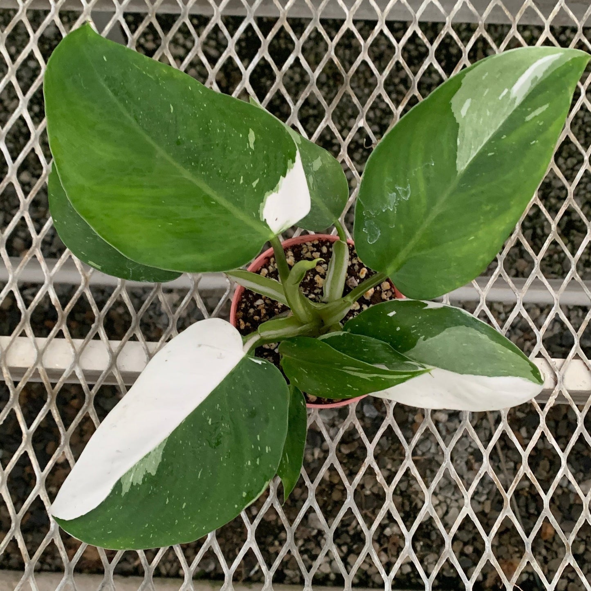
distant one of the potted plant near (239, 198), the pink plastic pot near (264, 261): The pink plastic pot.
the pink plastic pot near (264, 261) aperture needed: 11 centimeters.
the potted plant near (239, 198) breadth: 31 centimeters.
